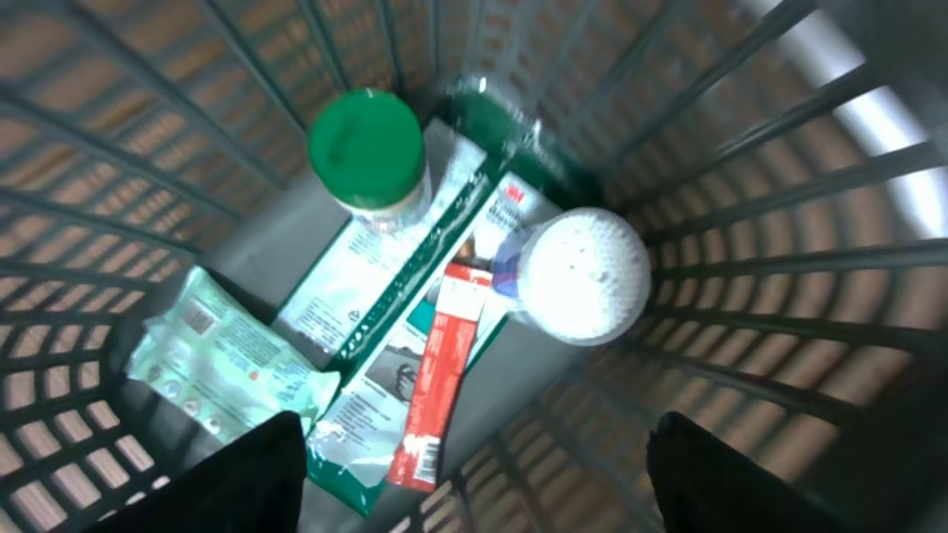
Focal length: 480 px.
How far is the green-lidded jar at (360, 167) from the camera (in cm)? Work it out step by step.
True span ≈ 6.1 cm
Edge pixels: (325, 185), (420, 138)
Apparent span = √((420 − 325)² + (185 − 138)²) = 106 px
Distance = focal length × true span / apparent span = 480 × 6.1 / 106 = 27.6 cm
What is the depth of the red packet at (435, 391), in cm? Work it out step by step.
True span ≈ 15.9 cm
Edge pixels: (409, 487), (470, 268)
Apparent span = √((470 − 409)² + (487 − 268)²) = 227 px
Distance = focal length × true span / apparent span = 480 × 15.9 / 227 = 33.6 cm
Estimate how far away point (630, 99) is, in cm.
27.3
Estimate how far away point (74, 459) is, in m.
0.274
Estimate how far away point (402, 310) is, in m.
0.346
